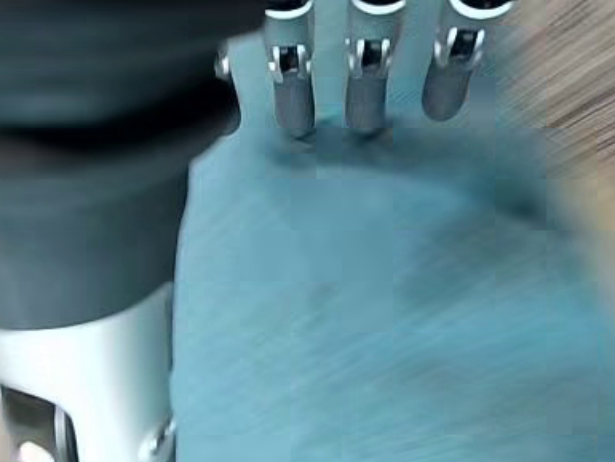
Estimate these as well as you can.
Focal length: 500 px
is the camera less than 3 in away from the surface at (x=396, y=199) No
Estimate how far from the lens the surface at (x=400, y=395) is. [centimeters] 16.6 cm
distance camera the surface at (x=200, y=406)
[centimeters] 18.6 cm
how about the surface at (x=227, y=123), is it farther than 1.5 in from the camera Yes
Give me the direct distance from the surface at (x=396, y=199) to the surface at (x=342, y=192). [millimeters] 20 mm
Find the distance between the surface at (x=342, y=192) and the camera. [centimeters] 18.9 cm
